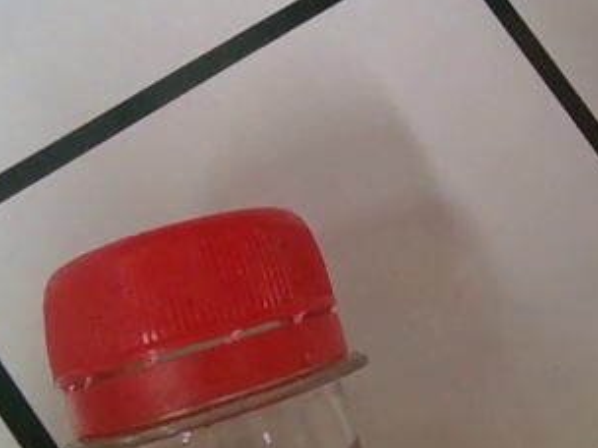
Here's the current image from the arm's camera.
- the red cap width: 1.8 cm
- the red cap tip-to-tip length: 2.9 cm
